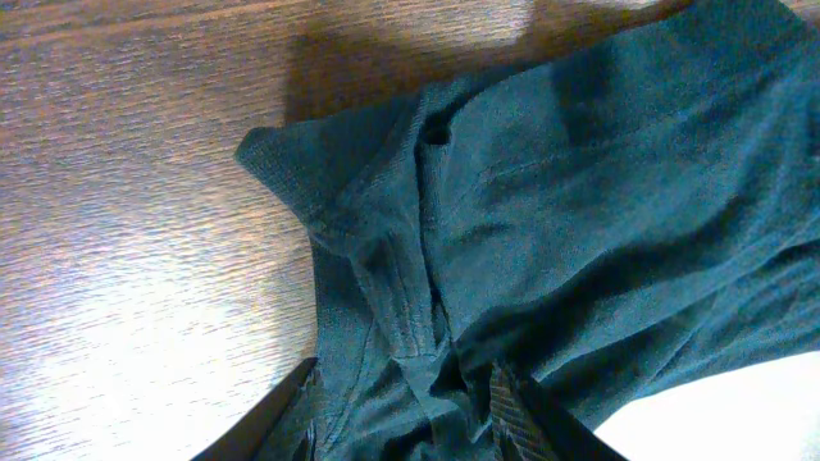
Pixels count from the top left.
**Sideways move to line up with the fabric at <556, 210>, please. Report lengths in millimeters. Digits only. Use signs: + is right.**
50

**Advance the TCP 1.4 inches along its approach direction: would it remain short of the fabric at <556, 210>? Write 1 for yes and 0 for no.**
1

